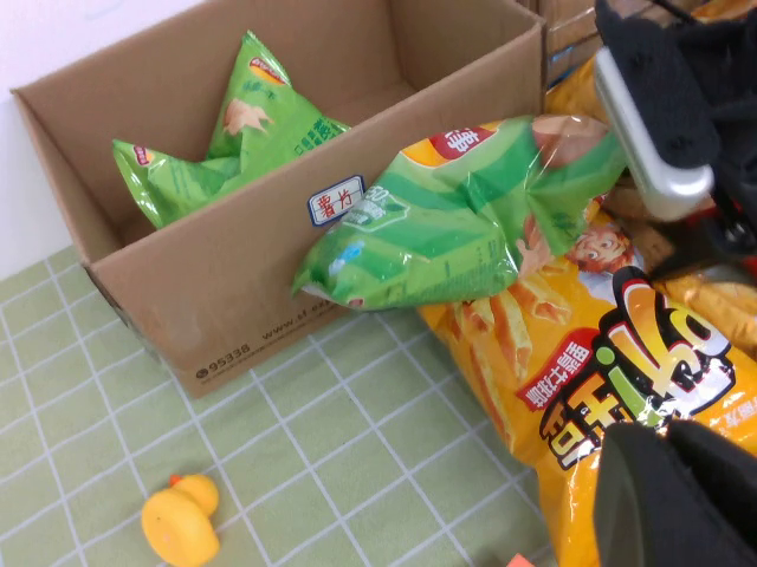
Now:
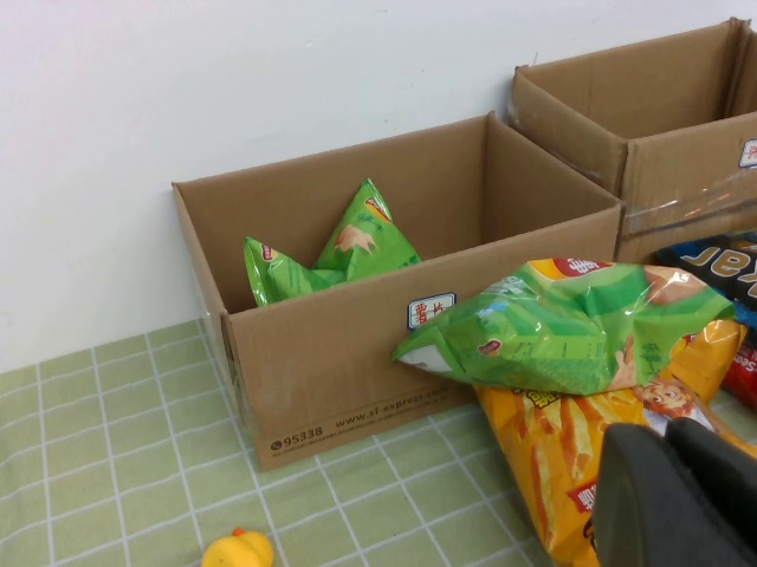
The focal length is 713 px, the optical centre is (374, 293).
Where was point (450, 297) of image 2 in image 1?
[355, 180]
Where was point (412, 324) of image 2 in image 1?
[318, 220]
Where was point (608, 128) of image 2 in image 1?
out of view
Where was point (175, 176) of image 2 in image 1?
[14, 79]
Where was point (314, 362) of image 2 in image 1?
[213, 287]
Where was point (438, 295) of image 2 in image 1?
[341, 182]
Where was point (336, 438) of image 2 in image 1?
[267, 349]
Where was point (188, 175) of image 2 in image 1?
[30, 75]
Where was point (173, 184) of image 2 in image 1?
[12, 92]
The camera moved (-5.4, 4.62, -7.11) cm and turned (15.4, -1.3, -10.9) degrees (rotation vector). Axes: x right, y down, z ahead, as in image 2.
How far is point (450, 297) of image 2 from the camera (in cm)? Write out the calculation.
In image 1: (355, 180)
Lens distortion: small
Without the rotation = (355, 180) rotated by (-15.4, 1.3, 10.9) degrees = (375, 372)
Parallax in x = 375 - 450 = -75 px
Pixels from centre = 375 - 374 = 1 px
Depth = (focal length × move right - pixels from centre × move ahead) / parallax = (713 × (-5.4) - 1 × (-7.11)) / (-75) = (-3850.2 - (-7.11)) / (-75) = -3843.09 / (-75) = 51.2 cm
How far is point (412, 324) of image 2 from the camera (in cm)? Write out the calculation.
In image 1: (318, 220)
Lens distortion: small
Without the rotation = (318, 220) rotated by (-15.4, 1.3, 10.9) degrees = (330, 404)
Parallax in x = 330 - 412 = -82 px
Pixels from centre = 330 - 374 = -44 px
Depth = (focal length × move right - pixels from centre × move ahead) / parallax = (713 × (-5.4) - (-44) × (-7.11)) / (-82) = (-3850.2 - 312.84) / (-82) = -4163.04 / (-82) = 50.8 cm
